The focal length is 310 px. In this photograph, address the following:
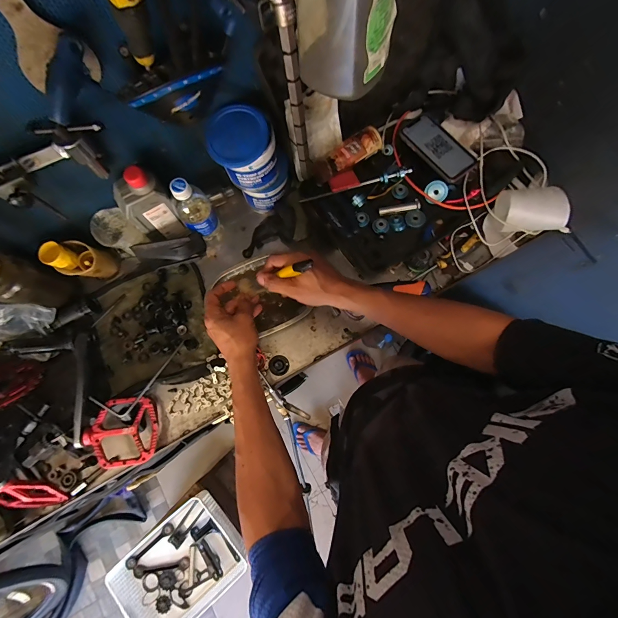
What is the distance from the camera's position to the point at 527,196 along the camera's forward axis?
0.548 m

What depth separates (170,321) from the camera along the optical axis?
607 millimetres

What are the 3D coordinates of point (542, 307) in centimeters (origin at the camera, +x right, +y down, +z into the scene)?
(58.7, -0.5, 77.7)

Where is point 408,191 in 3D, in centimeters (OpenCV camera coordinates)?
(19.6, -23.2, 60.6)

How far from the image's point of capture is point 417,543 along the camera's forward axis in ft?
0.737

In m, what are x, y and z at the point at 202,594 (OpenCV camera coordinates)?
(-0.318, 0.850, 0.917)

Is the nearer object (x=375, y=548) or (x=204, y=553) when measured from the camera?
(x=375, y=548)

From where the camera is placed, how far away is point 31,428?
566 millimetres

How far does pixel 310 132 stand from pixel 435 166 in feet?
0.801

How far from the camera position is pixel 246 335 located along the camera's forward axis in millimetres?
468

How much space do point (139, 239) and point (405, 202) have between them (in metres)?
0.521

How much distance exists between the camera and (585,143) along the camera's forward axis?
53.7cm

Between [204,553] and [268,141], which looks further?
[204,553]

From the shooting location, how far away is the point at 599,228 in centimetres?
58.8

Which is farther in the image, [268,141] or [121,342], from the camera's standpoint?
[121,342]

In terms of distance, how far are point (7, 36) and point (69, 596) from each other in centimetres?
183.1

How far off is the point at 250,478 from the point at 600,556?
12.74 inches

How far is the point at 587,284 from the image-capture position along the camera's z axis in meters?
0.641

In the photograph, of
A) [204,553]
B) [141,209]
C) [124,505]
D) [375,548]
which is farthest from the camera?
[124,505]

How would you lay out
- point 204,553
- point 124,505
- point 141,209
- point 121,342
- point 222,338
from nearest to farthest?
1. point 222,338
2. point 141,209
3. point 121,342
4. point 204,553
5. point 124,505

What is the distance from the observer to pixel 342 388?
1.494 metres

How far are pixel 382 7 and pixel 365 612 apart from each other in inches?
15.40

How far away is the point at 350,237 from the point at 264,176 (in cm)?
19.2
